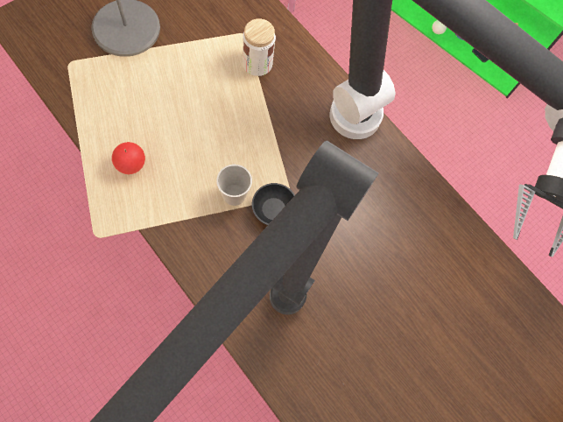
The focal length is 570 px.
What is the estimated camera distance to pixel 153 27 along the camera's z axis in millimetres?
1258

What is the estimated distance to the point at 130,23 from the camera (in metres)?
1.26

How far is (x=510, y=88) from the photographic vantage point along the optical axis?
7.312 ft

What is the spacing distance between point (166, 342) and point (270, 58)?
2.776 ft

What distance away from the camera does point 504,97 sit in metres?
2.22

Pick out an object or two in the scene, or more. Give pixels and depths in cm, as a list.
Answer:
- cup [234,184]: 116.1 cm
- bowl [270,201]: 115.6 cm
- jar [258,46]: 115.5 cm

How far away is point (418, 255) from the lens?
1.15m

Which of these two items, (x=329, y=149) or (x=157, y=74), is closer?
(x=329, y=149)

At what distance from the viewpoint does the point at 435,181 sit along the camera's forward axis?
120.7cm

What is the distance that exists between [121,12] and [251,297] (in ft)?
3.06

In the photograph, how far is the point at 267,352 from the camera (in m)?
1.06

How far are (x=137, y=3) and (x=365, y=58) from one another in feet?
1.88

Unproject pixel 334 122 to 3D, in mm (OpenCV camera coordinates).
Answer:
(114, -190, 1209)

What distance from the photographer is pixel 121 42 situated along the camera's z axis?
123.9cm

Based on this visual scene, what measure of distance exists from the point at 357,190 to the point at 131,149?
2.353 feet

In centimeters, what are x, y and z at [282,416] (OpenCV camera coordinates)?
(0.2, 36.8, 102.7)
